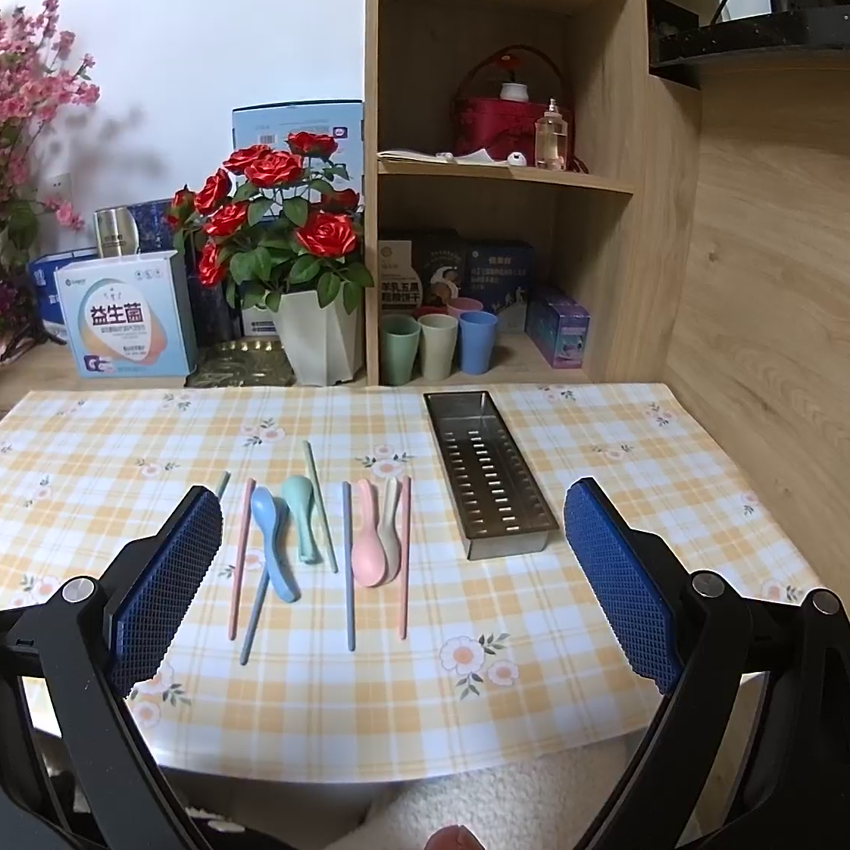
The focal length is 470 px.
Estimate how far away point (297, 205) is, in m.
0.58
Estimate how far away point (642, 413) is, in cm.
68.9
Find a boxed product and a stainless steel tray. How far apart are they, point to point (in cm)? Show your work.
Boxed product: pixel (129, 321), depth ≈ 79.2 cm
Stainless steel tray: pixel (503, 513), depth ≈ 49.5 cm
Offset in the image plane ≈ 66.9 cm
Depth offset = 79.2 − 49.5 = 29.7 cm
Distance = √(offset in the image plane² + depth offset²) = √(66.9² + 29.7²) = 73.2 cm
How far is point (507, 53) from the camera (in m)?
0.74
